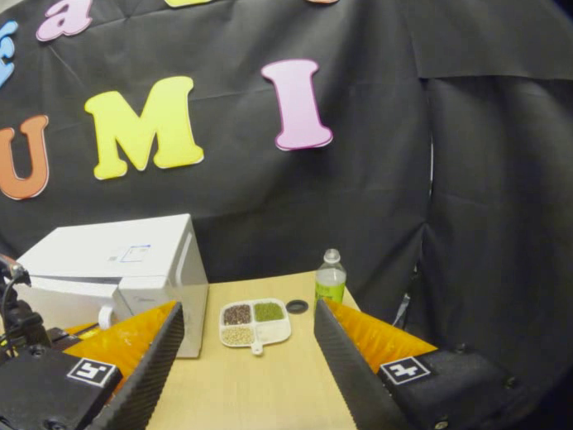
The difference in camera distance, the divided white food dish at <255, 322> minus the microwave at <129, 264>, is 15.5 centimetres.
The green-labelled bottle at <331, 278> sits 48.0 centimetres from the camera.
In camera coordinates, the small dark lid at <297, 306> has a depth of 61.7 centimetres.
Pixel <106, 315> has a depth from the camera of 31.7 centimetres.
